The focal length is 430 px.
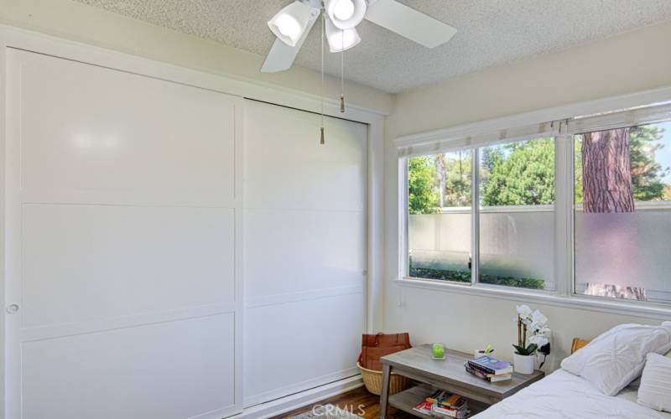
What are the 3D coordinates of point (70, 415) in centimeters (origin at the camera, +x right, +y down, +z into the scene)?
(-143, 111, 230)

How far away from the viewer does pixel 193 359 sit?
2.76 metres

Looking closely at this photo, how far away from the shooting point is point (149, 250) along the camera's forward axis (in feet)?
8.51

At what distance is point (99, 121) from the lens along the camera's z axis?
2.42 meters

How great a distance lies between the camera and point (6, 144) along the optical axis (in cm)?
215

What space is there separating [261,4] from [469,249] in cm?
232

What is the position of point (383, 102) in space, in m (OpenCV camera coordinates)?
(0.43, -0.96, 3.82)

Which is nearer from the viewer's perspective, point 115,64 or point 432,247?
point 115,64

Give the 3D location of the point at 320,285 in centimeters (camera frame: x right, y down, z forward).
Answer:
(-12, 62, 349)

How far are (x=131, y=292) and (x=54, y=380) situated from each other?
566mm

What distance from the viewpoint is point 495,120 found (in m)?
3.15

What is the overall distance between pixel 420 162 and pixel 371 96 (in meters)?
0.72

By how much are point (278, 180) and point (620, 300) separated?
7.83 feet

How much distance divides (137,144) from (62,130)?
388mm

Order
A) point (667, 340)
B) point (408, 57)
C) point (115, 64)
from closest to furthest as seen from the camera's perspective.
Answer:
1. point (667, 340)
2. point (115, 64)
3. point (408, 57)

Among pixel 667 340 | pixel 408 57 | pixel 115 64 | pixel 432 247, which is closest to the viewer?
pixel 667 340

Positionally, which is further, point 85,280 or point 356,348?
point 356,348

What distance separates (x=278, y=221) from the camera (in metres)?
3.23

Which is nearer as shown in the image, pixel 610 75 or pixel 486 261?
pixel 610 75

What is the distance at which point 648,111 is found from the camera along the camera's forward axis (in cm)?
249

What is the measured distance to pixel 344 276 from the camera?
3.66 m

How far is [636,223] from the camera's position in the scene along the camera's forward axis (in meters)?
2.59

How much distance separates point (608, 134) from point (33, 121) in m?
3.33
